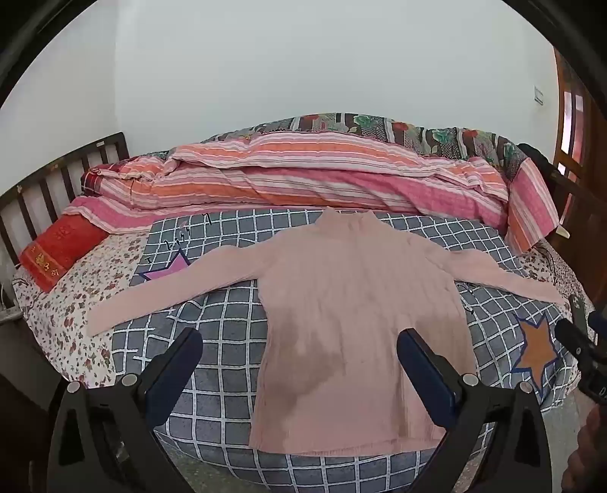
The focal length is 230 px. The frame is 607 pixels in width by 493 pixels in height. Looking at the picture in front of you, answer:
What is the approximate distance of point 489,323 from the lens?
0.302 metres

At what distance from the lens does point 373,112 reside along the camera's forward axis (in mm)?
653

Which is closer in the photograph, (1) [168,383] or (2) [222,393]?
(1) [168,383]

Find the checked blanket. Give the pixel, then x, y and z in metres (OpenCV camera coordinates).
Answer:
(228, 341), at (-0.105, 0.113, 0.317)

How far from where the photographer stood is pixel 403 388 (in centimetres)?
25.0

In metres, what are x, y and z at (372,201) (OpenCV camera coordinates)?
(0.196, -0.171, 0.598)

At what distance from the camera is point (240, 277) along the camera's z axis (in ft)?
1.355

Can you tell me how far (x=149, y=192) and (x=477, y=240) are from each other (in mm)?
1004

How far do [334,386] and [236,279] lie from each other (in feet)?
0.812

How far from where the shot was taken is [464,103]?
0.558 metres

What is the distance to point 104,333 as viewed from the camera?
31.2 centimetres

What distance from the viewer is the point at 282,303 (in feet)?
1.192

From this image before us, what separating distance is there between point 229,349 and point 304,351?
108mm

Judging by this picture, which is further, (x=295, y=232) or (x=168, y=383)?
(x=295, y=232)

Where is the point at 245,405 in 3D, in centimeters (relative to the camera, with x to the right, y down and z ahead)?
(-7.2, 18.7, 26.4)

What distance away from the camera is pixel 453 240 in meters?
0.512

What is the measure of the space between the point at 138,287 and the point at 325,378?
390mm

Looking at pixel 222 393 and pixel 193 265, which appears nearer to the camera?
pixel 222 393
